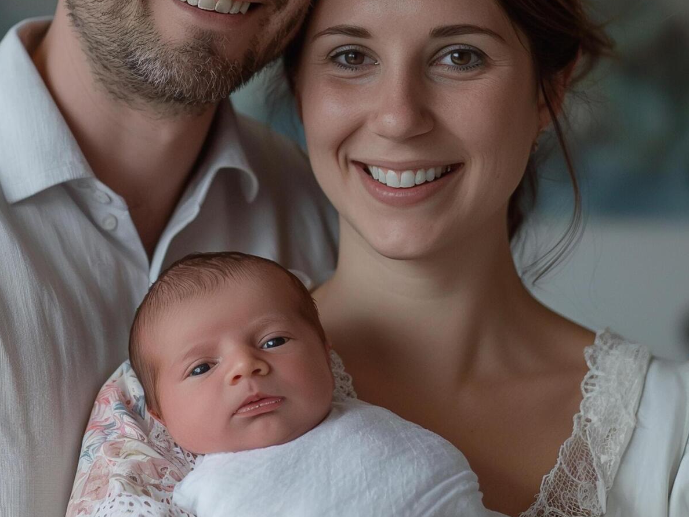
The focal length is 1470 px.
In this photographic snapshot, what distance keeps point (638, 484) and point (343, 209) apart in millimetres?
438

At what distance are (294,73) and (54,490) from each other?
1.83 feet

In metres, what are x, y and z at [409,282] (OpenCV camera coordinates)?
(0.08, 0.03, 1.72)

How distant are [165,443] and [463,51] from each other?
21.0 inches

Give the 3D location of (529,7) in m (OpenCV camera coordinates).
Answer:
(0.21, -0.28, 1.63)

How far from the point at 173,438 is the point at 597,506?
45 centimetres

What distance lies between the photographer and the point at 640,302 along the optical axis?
4904 millimetres

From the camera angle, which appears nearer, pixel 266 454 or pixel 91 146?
pixel 266 454

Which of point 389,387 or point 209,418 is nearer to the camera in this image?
point 209,418

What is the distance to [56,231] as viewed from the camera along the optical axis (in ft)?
5.41

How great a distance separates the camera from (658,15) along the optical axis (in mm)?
4775

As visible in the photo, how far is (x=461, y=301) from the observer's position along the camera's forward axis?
174 centimetres

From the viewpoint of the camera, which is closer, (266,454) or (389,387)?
(266,454)

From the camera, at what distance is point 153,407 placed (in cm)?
151

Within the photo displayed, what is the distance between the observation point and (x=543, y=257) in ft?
7.21

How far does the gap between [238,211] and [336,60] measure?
326mm

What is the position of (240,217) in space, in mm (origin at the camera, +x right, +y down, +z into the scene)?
(-134, -54, 1911)

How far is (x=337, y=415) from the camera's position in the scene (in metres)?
1.50

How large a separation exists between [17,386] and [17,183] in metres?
0.23

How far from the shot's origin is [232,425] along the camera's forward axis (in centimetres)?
145

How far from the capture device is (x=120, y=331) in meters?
1.69
